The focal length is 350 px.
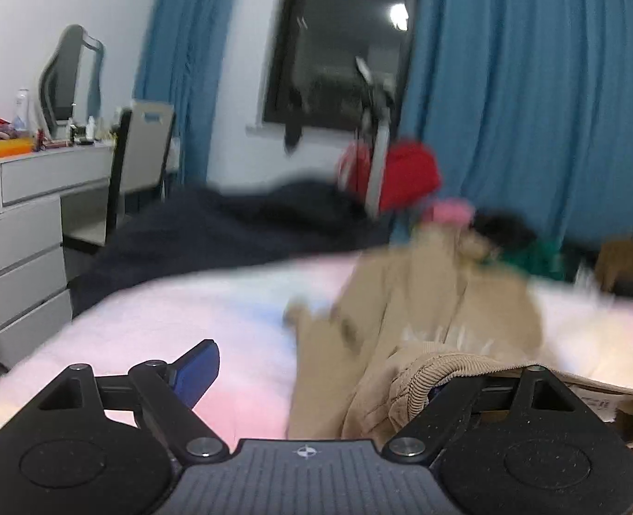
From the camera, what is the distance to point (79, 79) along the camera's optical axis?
3.812ft

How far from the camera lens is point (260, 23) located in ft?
5.002

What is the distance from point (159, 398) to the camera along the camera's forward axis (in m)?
0.075

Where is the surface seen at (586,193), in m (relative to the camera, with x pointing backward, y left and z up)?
(-1.429, -1.463, 0.349)

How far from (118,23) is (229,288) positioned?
5.747 feet

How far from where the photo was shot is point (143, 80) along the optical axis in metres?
1.577

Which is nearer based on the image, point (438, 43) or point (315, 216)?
point (315, 216)

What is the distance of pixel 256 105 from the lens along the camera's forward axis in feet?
5.500

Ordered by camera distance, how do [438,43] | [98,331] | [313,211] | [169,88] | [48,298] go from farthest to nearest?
[169,88], [438,43], [48,298], [313,211], [98,331]

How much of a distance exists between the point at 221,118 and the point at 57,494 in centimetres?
192.1

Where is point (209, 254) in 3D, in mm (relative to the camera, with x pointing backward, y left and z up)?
(-460, 146, 4)

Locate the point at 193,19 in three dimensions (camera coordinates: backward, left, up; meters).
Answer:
(-1.453, 0.646, 1.277)

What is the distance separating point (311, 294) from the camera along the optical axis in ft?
1.429

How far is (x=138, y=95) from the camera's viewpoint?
5.276ft

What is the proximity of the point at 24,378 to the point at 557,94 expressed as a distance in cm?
204.2

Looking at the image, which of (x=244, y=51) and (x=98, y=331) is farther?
(x=244, y=51)

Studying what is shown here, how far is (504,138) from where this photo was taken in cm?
142.6

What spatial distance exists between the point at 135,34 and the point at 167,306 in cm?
186.4

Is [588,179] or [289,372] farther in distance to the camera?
[588,179]

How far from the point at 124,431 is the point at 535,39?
1.974 metres

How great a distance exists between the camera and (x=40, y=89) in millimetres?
914

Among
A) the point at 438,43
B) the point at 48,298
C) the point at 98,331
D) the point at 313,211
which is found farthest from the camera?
the point at 438,43

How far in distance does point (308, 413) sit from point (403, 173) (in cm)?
116.1
